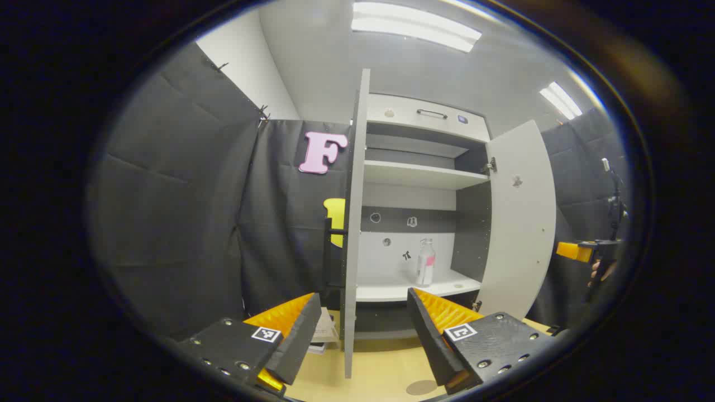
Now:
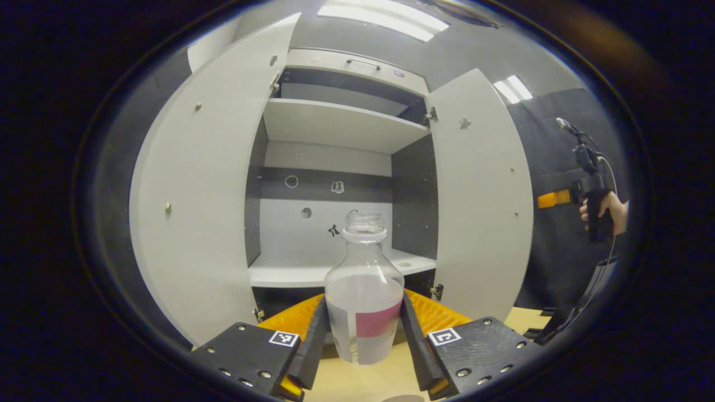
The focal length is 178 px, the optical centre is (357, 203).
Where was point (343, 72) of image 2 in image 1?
[415, 126]
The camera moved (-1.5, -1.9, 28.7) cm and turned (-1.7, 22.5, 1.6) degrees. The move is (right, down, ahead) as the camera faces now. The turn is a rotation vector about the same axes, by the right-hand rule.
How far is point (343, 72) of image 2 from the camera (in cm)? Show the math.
Match in image 1: (415, 126)
Lens distortion: too large to triangulate
Depth by eye ≈ 26.2 cm
